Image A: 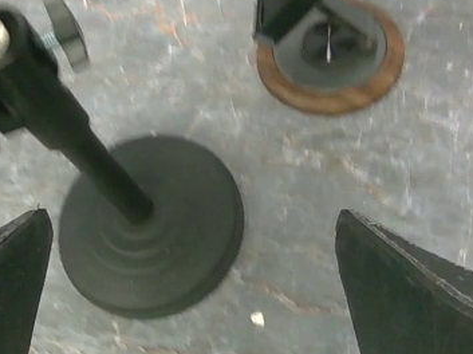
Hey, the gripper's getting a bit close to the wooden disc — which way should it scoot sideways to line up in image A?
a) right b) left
a)
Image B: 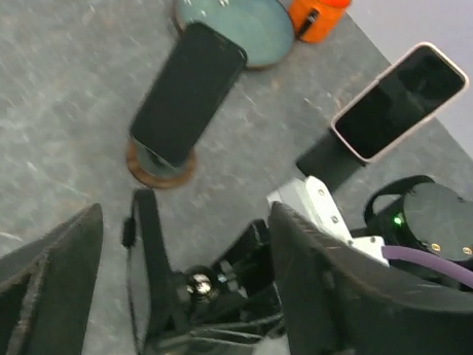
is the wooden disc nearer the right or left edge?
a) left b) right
a)
